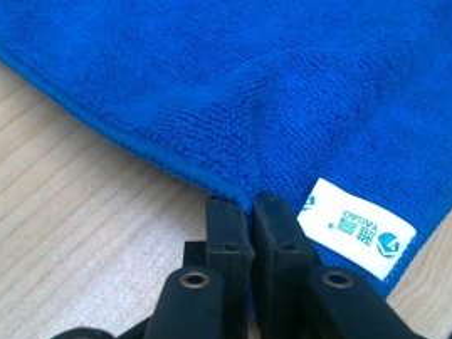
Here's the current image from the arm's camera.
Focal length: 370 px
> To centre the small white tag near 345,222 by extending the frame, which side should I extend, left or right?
right
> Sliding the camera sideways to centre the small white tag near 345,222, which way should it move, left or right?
right
